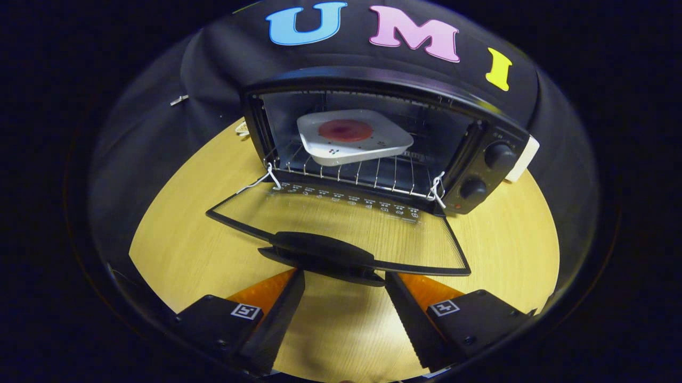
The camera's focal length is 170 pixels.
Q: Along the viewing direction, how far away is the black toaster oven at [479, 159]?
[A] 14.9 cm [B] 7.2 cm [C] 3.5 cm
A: [A] 14.9 cm
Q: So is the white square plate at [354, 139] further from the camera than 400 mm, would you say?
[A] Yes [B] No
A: [B] No
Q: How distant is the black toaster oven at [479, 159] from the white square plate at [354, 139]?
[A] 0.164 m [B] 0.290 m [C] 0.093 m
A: [A] 0.164 m
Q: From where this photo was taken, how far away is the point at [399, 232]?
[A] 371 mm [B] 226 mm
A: [B] 226 mm
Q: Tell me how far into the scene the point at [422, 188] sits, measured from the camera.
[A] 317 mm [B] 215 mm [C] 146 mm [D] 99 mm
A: [B] 215 mm
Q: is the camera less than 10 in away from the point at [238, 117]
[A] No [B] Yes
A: [A] No
